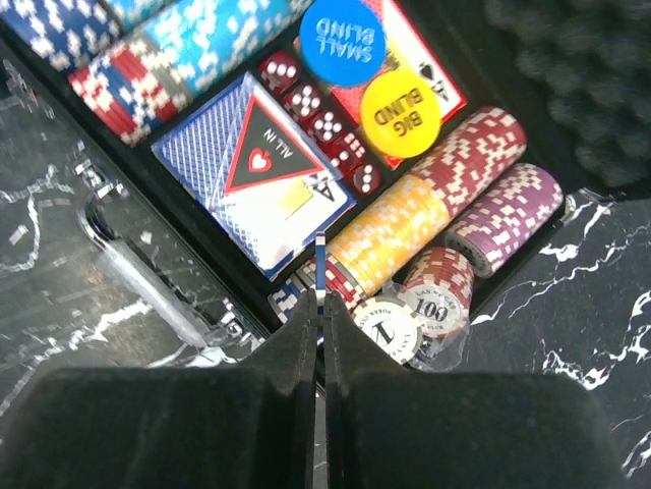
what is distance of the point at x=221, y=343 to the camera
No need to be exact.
The point at x=221, y=343 sits about 226 mm away.

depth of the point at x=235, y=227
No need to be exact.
Its depth is about 209 mm.

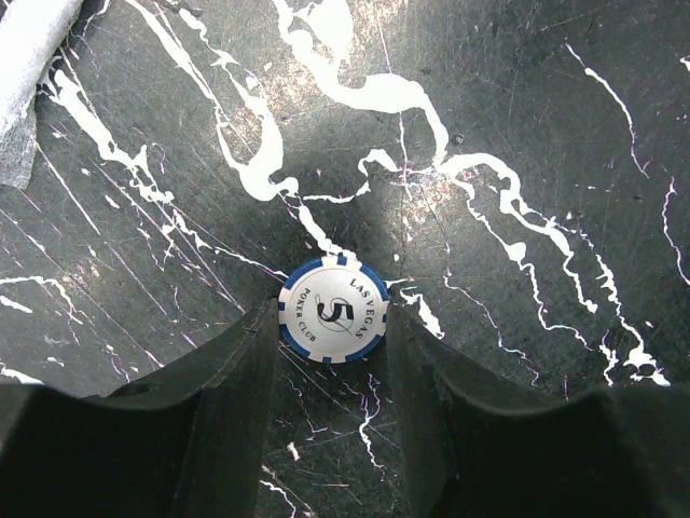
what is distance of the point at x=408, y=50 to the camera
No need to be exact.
The point at x=408, y=50 sits about 131 mm away.

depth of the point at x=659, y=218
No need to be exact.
Its depth is about 150 mm.

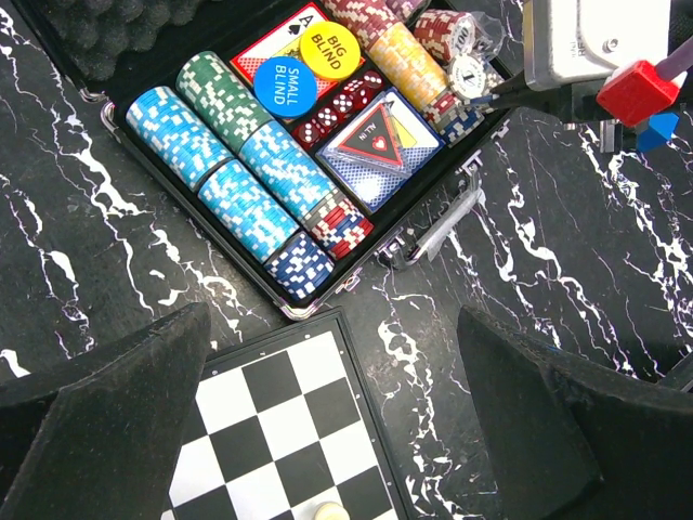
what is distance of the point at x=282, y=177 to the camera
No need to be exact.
The point at x=282, y=177 sits about 307 mm away.

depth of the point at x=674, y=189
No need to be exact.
Its depth is about 461 mm.

